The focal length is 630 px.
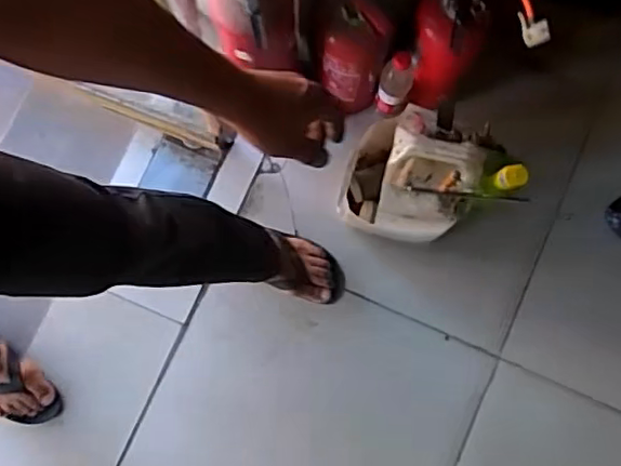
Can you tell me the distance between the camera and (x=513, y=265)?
49.91 inches

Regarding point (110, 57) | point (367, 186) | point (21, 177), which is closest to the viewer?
point (110, 57)

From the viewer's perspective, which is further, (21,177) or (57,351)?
(57,351)

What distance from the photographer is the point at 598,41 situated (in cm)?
128.1

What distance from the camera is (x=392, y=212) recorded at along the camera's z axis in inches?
40.40

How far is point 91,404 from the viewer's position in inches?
48.51

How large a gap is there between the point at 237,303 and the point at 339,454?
0.377 meters

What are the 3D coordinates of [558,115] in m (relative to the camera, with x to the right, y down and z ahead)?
(0.521, -0.246, 1.313)

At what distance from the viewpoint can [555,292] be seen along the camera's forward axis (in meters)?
1.258

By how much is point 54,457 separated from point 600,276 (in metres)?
1.145

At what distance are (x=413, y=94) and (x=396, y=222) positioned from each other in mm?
279

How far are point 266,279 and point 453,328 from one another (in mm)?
389

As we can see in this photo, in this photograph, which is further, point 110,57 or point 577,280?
point 577,280

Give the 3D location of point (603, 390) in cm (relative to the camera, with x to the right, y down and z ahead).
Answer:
(57.4, 31.0, 120.6)

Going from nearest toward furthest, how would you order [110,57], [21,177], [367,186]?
[110,57] < [21,177] < [367,186]

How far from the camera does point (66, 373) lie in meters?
1.228

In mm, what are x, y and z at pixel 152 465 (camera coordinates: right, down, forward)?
(-311, 458, 1234)

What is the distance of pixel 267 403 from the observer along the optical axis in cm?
127.2

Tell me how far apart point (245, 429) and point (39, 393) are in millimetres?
395

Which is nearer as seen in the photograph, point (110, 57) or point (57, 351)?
point (110, 57)

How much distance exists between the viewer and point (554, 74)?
1.312 metres

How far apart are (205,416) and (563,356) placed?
0.722 m

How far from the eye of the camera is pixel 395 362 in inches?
49.70
